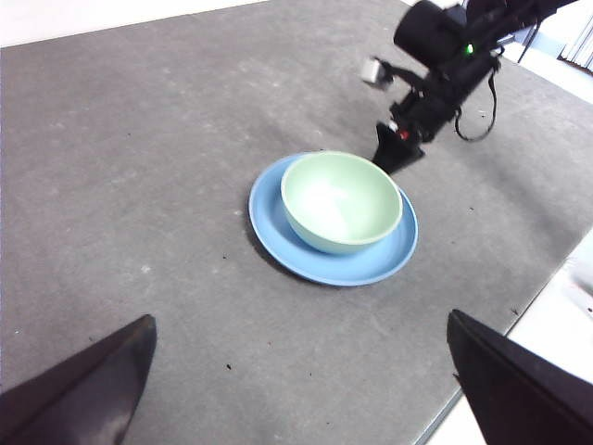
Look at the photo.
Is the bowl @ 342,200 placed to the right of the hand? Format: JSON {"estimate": true}
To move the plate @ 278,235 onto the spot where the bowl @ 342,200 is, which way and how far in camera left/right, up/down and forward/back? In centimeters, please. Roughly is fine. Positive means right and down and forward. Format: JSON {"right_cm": 8, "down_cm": -4, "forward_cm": 5}
